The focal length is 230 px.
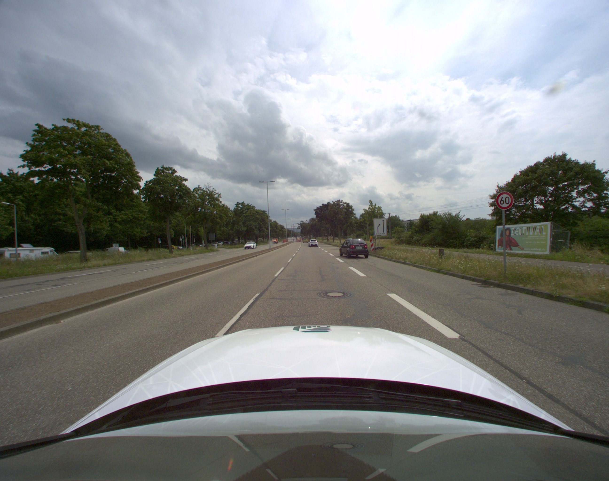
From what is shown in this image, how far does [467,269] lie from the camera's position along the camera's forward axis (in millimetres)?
9215

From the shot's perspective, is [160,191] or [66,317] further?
[160,191]

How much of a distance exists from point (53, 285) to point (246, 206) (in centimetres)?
6920

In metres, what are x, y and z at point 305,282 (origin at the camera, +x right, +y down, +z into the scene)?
(-0.14, 1.56, 8.27)

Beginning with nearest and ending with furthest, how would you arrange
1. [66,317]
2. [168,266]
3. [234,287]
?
1. [66,317]
2. [234,287]
3. [168,266]

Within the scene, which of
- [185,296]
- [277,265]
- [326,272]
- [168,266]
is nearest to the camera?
[185,296]

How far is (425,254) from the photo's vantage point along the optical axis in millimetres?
14042

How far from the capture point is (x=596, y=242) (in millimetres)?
23818

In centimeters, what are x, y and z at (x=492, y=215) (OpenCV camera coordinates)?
(2654, -344, 3299)

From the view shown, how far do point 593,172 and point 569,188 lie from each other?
239 cm

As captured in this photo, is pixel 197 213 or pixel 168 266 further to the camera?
pixel 197 213

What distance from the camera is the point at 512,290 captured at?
6721mm

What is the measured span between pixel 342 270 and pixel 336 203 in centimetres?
3702

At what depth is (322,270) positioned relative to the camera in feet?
37.0

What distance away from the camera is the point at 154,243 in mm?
59241

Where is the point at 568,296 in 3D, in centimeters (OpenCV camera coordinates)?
(619, 136, 544)

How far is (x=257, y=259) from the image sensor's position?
1786 centimetres

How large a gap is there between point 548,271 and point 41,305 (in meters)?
13.8

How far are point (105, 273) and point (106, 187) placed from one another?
1138 cm

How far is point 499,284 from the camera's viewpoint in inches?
284

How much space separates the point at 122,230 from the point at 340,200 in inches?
1758

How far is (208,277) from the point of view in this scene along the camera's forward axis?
9961 mm

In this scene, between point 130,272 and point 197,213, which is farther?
point 197,213
